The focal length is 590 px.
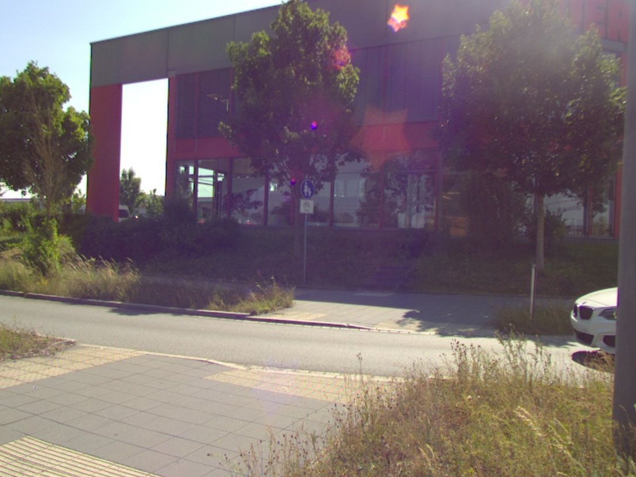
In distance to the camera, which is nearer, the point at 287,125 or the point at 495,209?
the point at 495,209

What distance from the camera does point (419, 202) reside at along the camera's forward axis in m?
25.4

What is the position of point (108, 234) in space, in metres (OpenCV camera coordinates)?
(-8.05, -0.12, 21.94)

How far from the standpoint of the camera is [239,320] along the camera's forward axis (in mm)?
11458

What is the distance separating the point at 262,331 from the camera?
9.99 metres

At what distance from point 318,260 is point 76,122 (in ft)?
43.6

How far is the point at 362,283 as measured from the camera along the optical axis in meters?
17.6

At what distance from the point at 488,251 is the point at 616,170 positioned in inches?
238

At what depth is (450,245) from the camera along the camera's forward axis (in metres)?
21.7

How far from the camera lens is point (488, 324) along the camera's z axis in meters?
11.3

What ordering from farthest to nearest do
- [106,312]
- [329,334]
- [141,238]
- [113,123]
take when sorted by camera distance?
[113,123], [141,238], [106,312], [329,334]

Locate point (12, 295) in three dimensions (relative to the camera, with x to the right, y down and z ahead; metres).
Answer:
(-7.74, 1.40, 14.22)

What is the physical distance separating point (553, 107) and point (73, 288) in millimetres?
13149

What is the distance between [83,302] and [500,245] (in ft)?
48.0

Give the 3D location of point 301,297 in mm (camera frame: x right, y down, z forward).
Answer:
(-443, 1497, 15268)

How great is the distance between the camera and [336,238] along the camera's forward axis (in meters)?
24.7

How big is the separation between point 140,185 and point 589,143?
44741 mm

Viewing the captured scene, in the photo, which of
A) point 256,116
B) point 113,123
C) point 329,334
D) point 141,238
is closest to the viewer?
point 329,334

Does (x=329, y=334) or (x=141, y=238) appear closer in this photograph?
(x=329, y=334)

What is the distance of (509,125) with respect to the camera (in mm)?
16069

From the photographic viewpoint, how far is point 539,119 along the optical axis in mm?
15672

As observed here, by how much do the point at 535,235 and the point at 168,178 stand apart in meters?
18.9

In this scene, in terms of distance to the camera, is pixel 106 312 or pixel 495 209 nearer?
pixel 106 312
